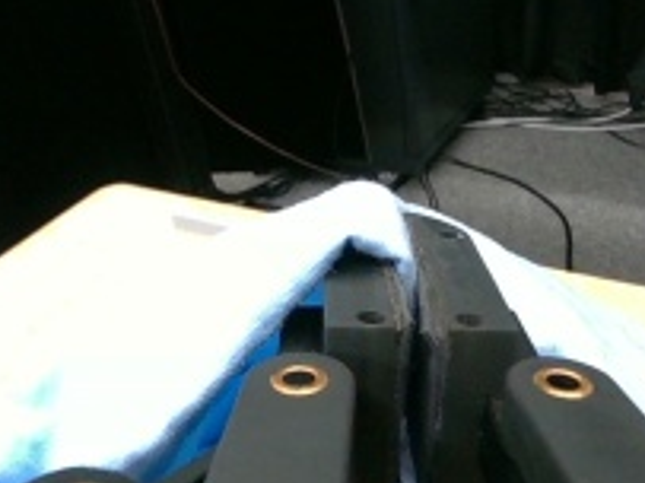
Is pixel (471, 198) nearer to the point the photo was taken from than pixel (81, 84)? Nope
Is pixel (554, 74) nearer to the point the photo was taken from than pixel (154, 173)? Nope
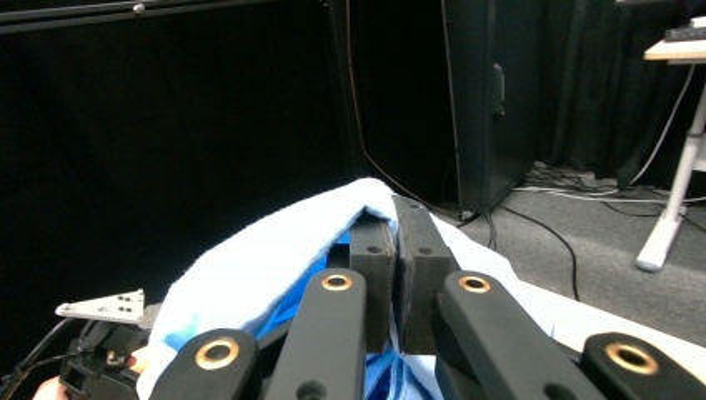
Is pixel (541, 177) nearer to the point the photo was taken from than pixel (670, 95)? Nope
Is pixel (548, 254) nearer to the point the photo was taken from than pixel (500, 195)? Yep
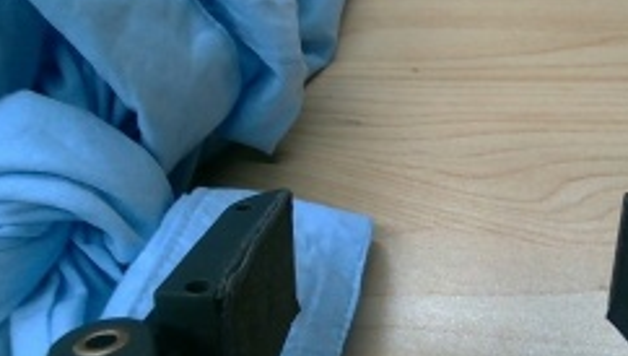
Is pixel (390, 237) nearer to the point the photo was taken from than pixel (437, 11)? Yep
Is pixel (40, 276) nearer to the point the photo was taken from than pixel (271, 66)? Yep
